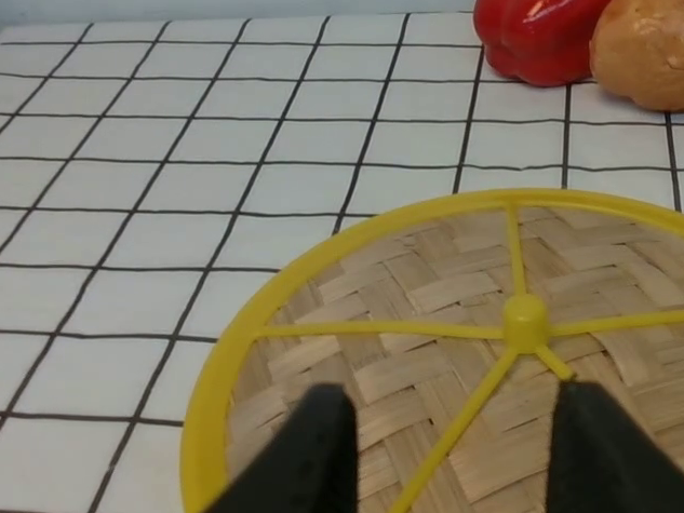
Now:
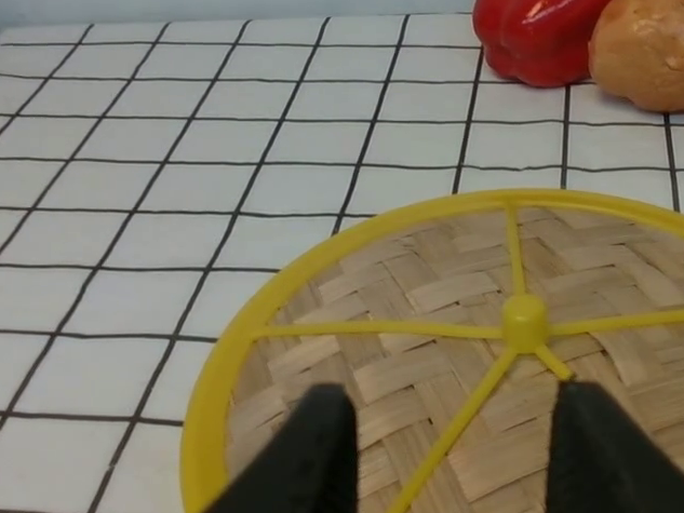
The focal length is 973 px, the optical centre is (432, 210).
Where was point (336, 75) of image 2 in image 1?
[337, 74]
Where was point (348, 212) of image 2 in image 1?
[348, 211]
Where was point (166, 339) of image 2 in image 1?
[166, 339]
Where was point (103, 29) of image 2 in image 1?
[103, 28]
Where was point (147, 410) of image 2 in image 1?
[147, 411]
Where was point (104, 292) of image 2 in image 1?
[103, 292]
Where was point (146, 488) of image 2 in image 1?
[146, 489]
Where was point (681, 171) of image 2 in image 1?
[682, 170]
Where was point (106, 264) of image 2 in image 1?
[106, 263]
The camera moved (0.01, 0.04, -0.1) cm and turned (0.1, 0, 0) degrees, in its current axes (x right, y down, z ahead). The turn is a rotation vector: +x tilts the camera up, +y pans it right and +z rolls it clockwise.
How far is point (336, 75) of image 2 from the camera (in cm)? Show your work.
Match in image 1: (337, 74)
Lens distortion: small
Corrected for the turn = (337, 74) rotated by (-0.1, 0, 0) degrees = (337, 76)
Shift in x = 337 − 336 = 1 px, too small to triangulate
Estimated depth ≈ 53.0 cm
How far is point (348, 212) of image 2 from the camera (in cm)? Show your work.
Match in image 1: (348, 211)
Lens distortion: small
Corrected for the turn = (348, 211) rotated by (-0.1, 0, 0) degrees = (348, 213)
Shift in y = 213 − 212 = 1 px, too small to triangulate
Estimated depth ≈ 42.4 cm
